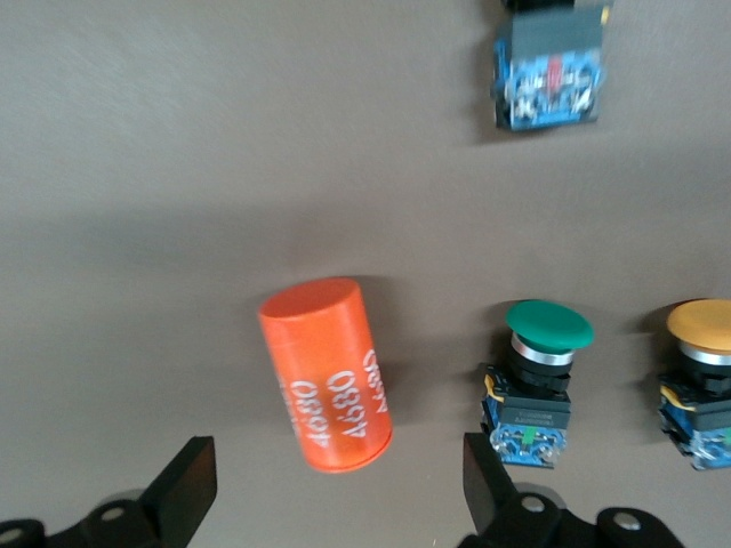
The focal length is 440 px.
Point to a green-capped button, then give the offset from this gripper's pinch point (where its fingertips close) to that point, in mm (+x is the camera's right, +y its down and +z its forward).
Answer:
(535, 383), offset (87, -14, 38)

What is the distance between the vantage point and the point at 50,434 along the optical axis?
253mm

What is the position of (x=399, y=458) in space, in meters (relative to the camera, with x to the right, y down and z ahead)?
(0.017, 0.103, 0.252)

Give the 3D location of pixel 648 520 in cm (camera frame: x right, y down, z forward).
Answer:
(6.1, 5.3, 9.6)

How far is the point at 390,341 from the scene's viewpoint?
22.8 centimetres

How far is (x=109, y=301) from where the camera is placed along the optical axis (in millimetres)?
225

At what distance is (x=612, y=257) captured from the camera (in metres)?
0.211

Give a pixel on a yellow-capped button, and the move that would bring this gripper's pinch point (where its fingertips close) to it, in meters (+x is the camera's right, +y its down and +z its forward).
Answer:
(699, 383), offset (0.165, -0.013, 0.041)

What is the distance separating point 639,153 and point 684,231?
45mm

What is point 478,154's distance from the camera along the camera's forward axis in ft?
0.647

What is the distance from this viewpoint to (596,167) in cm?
19.8

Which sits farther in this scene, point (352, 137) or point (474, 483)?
point (352, 137)

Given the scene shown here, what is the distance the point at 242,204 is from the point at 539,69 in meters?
0.137

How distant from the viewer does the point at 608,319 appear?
22.2 centimetres

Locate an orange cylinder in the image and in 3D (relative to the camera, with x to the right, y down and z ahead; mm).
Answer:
[329, 376], at (-17, 41, 188)

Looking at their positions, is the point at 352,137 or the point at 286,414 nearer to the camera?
the point at 352,137

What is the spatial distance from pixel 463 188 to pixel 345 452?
13.1 centimetres

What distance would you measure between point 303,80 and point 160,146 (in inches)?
2.82

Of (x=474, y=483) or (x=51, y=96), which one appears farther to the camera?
(x=51, y=96)

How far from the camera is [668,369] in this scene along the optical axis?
0.755 ft
